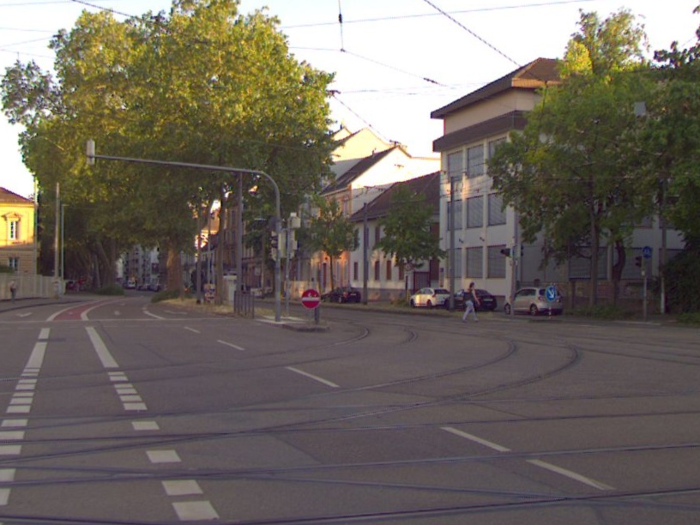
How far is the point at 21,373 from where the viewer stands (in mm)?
13754

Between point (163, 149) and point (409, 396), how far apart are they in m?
31.6

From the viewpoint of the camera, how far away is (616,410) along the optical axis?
1078 cm

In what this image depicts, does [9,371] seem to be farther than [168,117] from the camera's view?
No

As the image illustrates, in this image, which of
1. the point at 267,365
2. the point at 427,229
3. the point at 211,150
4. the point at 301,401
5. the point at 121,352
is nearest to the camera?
the point at 301,401

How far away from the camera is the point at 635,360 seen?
60.9 feet

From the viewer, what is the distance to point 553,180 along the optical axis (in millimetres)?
47822

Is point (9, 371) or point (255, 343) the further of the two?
point (255, 343)

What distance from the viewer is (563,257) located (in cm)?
5661

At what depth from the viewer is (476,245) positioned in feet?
217

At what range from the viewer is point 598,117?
43627 millimetres

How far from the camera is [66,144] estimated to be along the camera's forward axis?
57070 mm

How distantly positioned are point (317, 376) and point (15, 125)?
55786 millimetres

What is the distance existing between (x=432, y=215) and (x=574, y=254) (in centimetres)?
1303

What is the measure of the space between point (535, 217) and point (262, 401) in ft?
145

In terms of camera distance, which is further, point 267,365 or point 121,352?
point 121,352

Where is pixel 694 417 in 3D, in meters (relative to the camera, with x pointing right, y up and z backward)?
(3.91, -1.72, -10.28)

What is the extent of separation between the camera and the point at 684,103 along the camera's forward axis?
42747 mm

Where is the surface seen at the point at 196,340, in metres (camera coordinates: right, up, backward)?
(-4.09, -2.00, -22.33)

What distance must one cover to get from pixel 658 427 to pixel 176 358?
1021cm

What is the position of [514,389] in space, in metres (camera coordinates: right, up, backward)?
(2.34, -1.78, -12.68)

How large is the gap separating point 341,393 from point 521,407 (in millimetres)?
2486

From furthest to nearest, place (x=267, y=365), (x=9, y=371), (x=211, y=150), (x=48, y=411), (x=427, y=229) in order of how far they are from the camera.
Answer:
(x=427, y=229), (x=211, y=150), (x=267, y=365), (x=9, y=371), (x=48, y=411)
